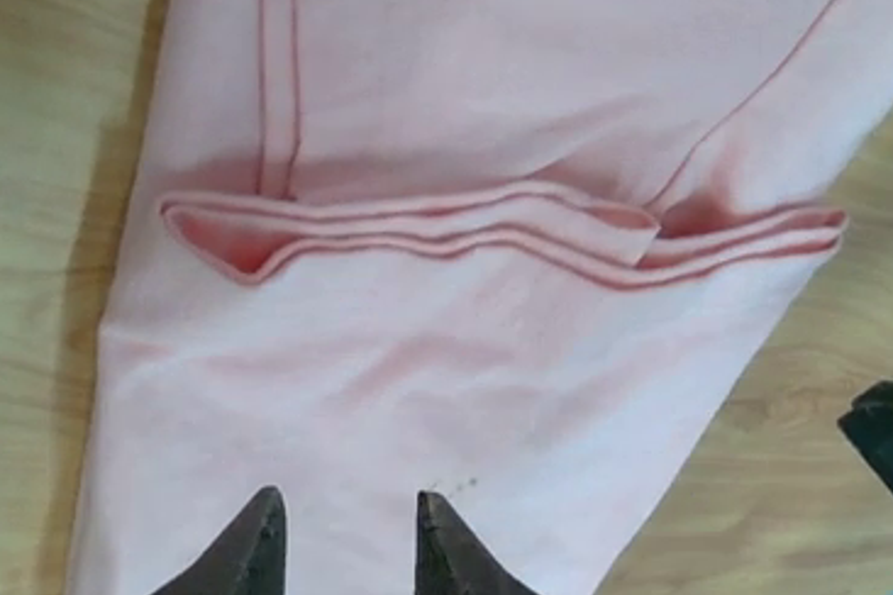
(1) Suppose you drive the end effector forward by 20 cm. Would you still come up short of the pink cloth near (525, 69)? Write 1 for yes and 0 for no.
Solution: 0
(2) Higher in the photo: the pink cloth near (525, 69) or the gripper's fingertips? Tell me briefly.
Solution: The pink cloth near (525, 69) is higher in the photo.
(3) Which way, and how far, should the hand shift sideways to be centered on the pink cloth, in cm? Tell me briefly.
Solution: Around 3.6 cm right.
